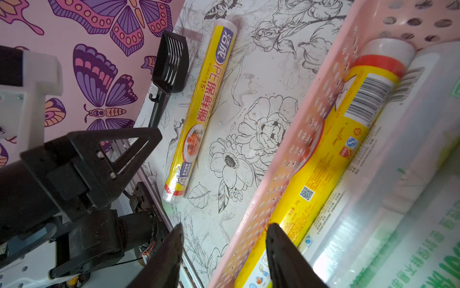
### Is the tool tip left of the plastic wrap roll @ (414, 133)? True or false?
True.

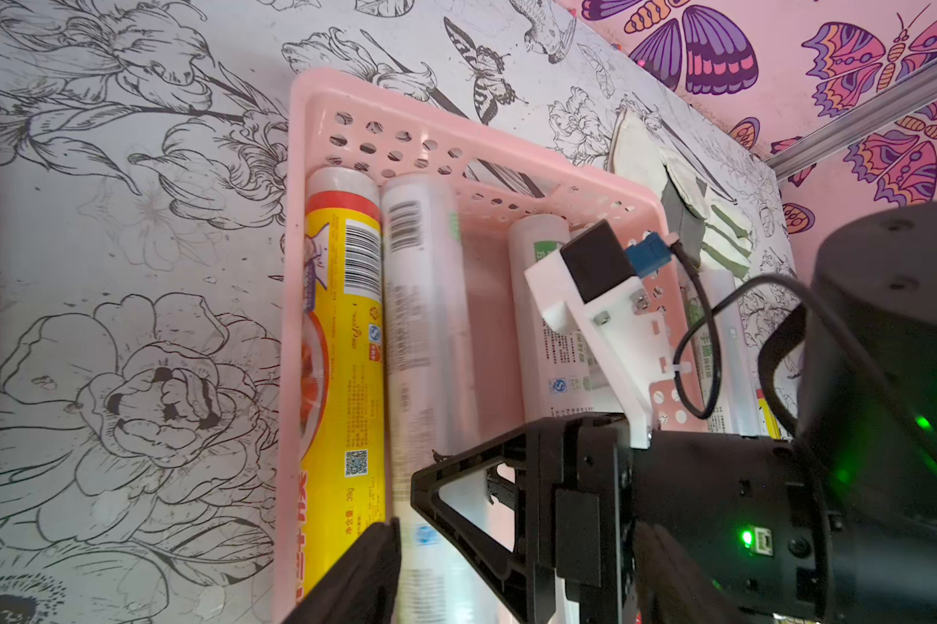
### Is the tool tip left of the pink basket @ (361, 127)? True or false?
False.

